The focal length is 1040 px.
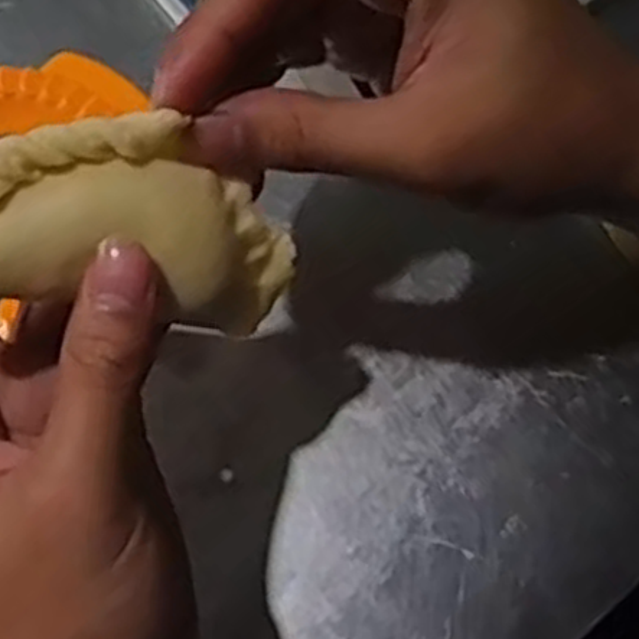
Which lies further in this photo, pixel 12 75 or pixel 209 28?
pixel 12 75

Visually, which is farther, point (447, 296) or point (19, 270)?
point (447, 296)

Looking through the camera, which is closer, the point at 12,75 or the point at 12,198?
the point at 12,198

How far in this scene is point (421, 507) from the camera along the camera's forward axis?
340mm

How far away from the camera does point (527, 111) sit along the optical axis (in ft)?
0.79

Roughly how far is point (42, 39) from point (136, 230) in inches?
7.65

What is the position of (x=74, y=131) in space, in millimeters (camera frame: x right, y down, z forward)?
(-55, -42, 231)

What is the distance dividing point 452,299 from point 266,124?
0.14 metres

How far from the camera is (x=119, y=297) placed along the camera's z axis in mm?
231

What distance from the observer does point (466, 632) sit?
32.8cm

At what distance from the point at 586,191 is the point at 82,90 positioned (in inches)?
7.59

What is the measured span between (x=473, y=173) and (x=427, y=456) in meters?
0.13

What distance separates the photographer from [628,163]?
251 mm

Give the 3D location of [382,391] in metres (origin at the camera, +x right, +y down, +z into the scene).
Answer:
(0.021, 0.024, 0.353)

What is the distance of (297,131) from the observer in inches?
9.50

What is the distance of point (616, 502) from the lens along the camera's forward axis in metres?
0.34

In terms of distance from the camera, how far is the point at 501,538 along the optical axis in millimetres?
338

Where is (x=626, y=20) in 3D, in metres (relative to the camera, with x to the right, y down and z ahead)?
(0.124, -0.120, 0.418)

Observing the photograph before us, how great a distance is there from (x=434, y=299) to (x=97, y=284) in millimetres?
159

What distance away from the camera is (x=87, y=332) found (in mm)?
229

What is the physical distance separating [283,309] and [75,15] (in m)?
0.15
